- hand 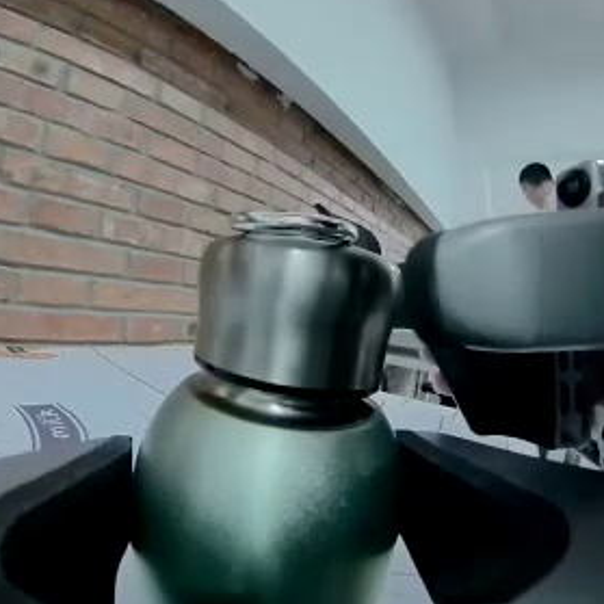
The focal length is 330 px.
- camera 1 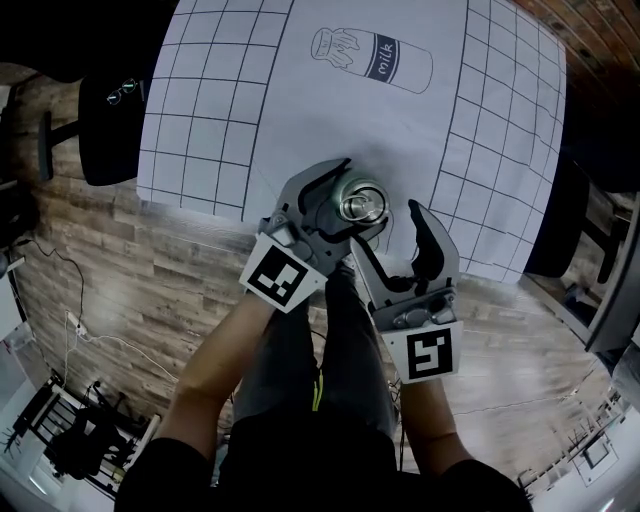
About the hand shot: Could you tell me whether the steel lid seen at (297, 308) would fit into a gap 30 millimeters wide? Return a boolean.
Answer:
false
